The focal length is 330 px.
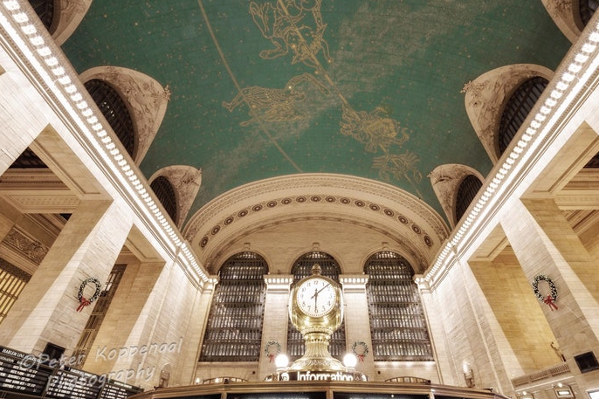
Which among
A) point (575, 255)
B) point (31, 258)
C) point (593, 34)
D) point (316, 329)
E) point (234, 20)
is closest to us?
point (316, 329)

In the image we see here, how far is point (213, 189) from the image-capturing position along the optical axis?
15701 millimetres

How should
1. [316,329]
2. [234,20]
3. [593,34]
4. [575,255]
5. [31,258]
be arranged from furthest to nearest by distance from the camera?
[31,258], [234,20], [575,255], [593,34], [316,329]

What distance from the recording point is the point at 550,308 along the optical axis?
8145 mm

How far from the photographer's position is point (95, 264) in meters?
9.24

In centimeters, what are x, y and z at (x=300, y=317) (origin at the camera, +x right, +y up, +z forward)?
(2, -150, 418)

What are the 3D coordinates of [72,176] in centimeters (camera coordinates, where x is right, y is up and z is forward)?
(-652, 66, 974)

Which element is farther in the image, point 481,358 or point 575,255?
point 481,358

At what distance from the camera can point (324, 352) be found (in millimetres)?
3878

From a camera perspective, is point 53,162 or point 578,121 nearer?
point 578,121

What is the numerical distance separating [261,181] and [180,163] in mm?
4490

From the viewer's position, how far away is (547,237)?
8.66 metres

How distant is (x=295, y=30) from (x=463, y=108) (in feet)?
20.9

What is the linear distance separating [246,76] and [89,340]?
1185 cm

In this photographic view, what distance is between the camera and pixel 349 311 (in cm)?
1591

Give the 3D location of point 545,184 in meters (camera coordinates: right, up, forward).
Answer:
(7.18, 0.43, 9.24)

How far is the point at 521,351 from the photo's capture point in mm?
10588

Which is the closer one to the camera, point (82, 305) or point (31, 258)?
point (82, 305)

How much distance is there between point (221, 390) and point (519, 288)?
13.8m

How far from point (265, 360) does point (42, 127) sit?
38.9 feet

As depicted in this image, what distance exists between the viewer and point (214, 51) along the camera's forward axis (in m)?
11.0

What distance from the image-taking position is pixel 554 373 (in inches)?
327

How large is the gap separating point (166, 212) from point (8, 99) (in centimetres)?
635
